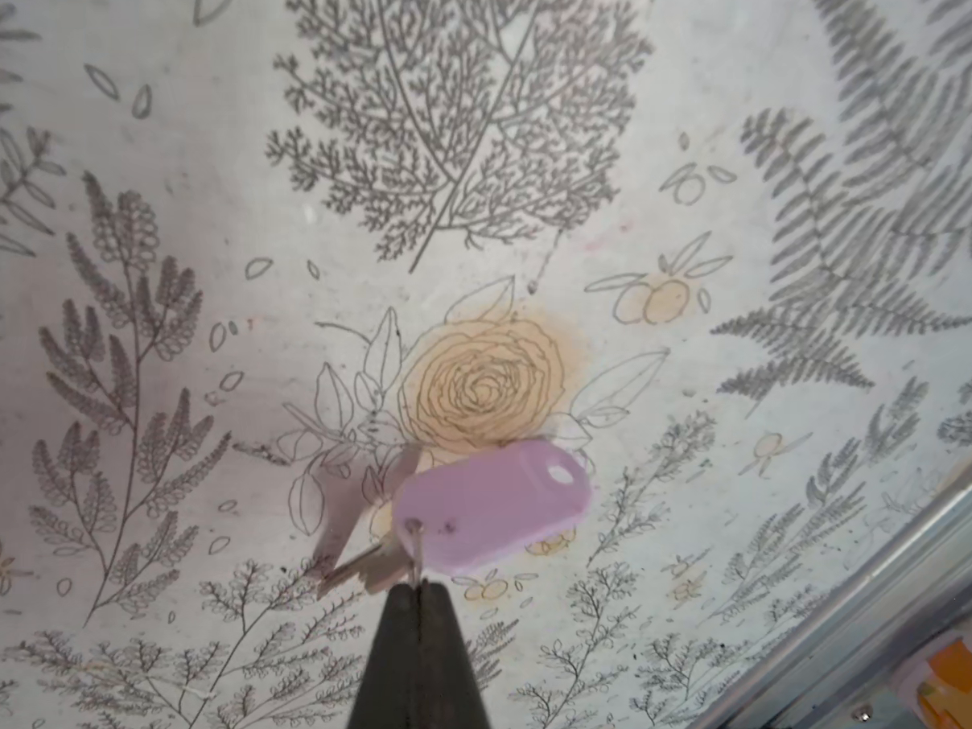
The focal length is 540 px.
> distance camera the lilac-tagged key
Answer in metres. Answer in JSON.
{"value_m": 0.122}
> What's the span of the lilac-tagged key along its longest direction? Answer in metres. Answer in JSON.
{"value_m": 0.047}
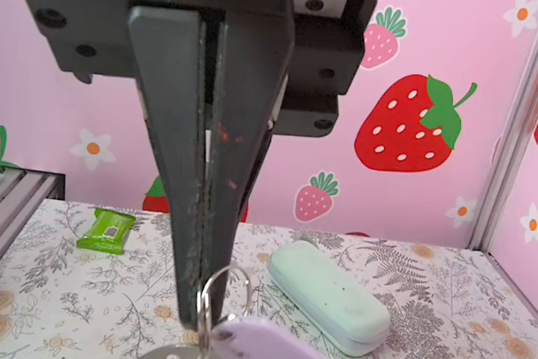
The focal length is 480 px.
> distance camera the lilac-tagged key
Answer in metres. Answer in JSON.
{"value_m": 0.126}
> What's the span of the pale grey-green case along its longest direction? Answer in metres. Answer in JSON.
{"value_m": 0.172}
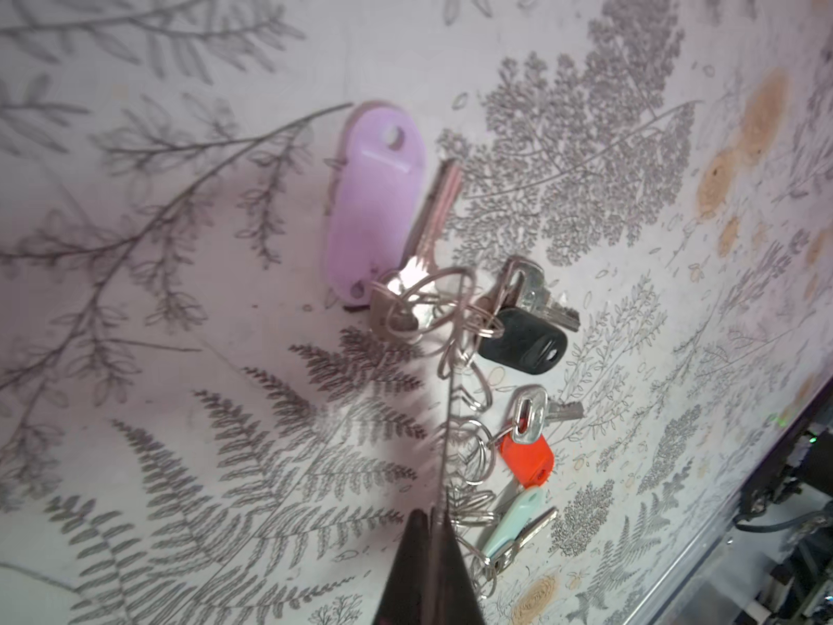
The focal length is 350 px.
> distance camera the tiny lilac-tagged key
Answer in metres. Answer in JSON.
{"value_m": 0.097}
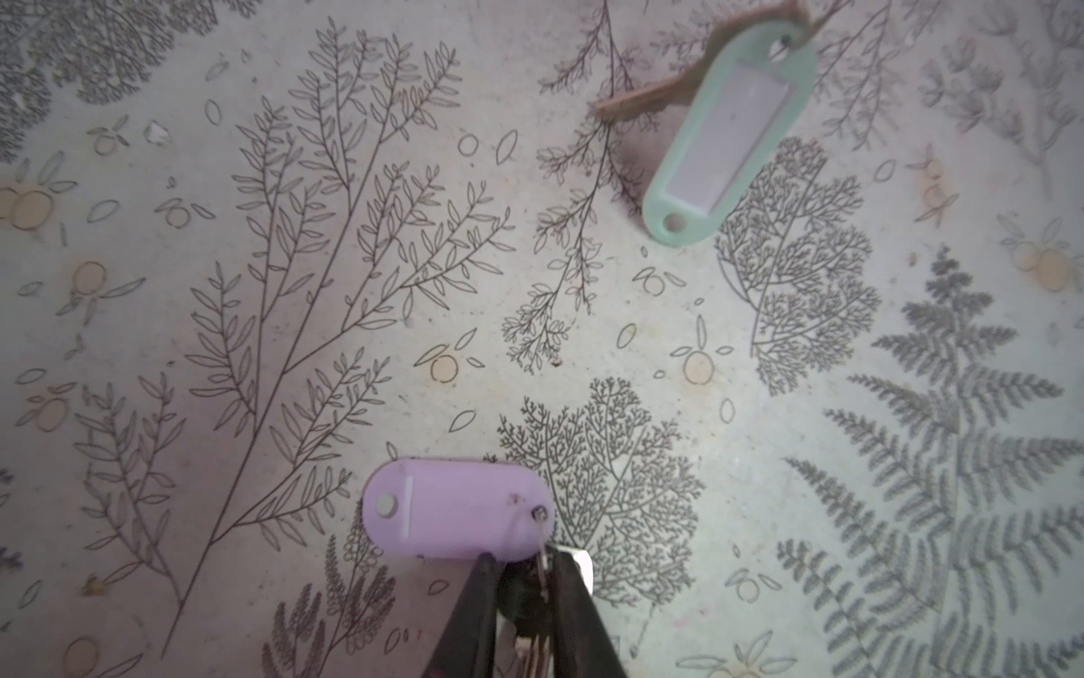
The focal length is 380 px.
> distance camera the lilac-tagged key
Answer in metres. Answer in JSON.
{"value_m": 0.097}
